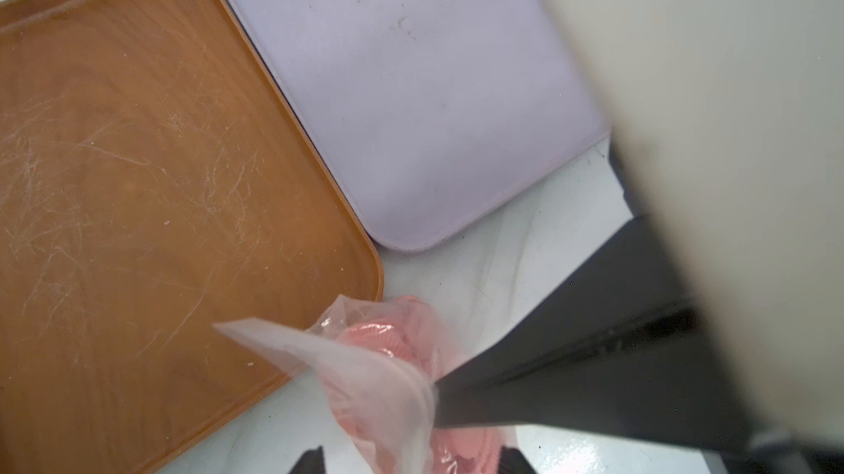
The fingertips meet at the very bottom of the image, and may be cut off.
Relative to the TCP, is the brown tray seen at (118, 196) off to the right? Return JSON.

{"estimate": false}

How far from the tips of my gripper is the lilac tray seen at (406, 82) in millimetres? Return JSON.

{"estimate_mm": 245}

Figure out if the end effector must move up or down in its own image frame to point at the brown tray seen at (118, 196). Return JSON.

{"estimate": "up"}

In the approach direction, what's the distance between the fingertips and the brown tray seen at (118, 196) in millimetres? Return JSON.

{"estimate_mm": 164}

